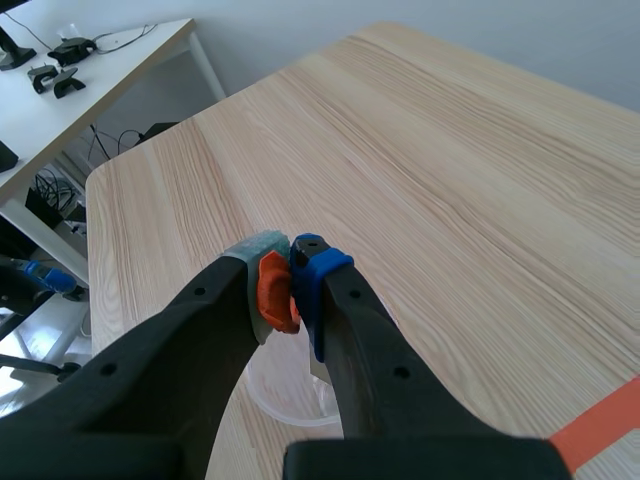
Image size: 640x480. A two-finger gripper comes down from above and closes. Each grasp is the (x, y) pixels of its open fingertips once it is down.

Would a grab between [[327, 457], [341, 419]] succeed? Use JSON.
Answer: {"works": false, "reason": "misses"}

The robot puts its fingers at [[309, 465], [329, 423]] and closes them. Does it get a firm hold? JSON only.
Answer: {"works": false, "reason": "misses"}

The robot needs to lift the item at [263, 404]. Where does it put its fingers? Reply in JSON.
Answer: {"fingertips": [[269, 433], [288, 400]]}

